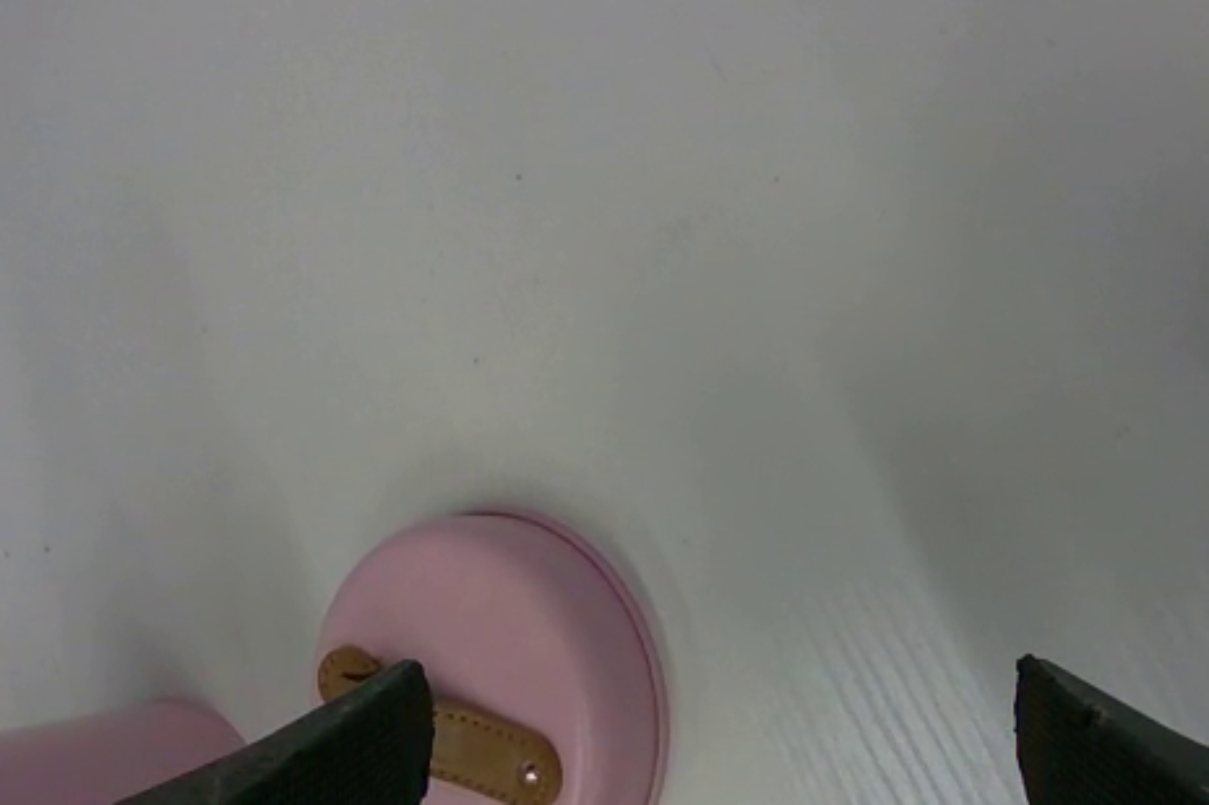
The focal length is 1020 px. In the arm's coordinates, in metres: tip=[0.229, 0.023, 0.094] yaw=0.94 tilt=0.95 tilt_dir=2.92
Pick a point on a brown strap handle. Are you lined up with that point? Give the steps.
Brown strap handle: at (488, 756)
Where the gripper would land if lowered straight down: (902, 631)
Offset right in the picture ≈ -0.094 m
Offset up in the picture ≈ -0.031 m
Picture right, in the arm's axes = (cos(yaw), sin(yaw)) = (cos(0.94), sin(0.94)) = (0.590, 0.808)
Picture up, in the arm's axes = (-sin(yaw), cos(yaw)) = (-0.808, 0.590)
Move = offset right × picture right + offset up × picture up = -0.094 × (0.590, 0.808) + (-0.031) × (-0.808, 0.590) = (-0.030, -0.094) m
New position = tip + move = (0.229, 0.023) + (-0.030, -0.094) = (0.199, -0.071) m
Distance to move = √((-0.030)² + (-0.094)²) = 0.099 m
Lined up (within 0.02 m)? 0.099 ≥ 0.02, so no
